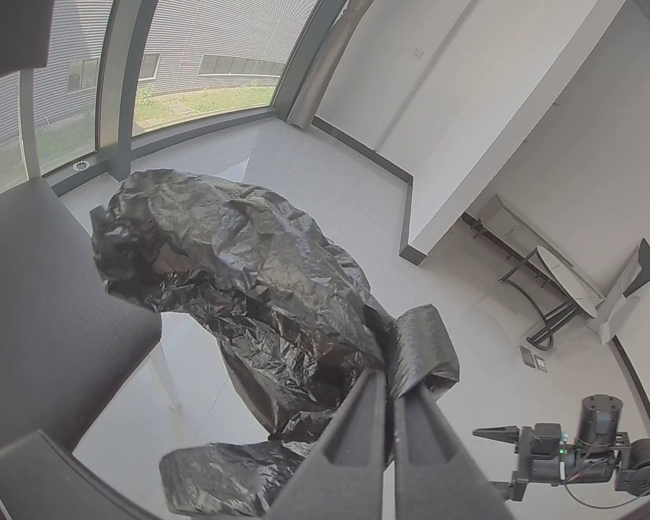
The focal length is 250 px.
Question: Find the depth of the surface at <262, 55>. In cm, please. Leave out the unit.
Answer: 141.3

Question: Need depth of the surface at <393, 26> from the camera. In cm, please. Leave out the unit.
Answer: 152.9

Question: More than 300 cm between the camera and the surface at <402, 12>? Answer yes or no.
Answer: No

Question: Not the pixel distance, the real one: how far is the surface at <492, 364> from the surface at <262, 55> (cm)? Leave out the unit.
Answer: 234.8

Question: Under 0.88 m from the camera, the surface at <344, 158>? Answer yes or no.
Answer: No

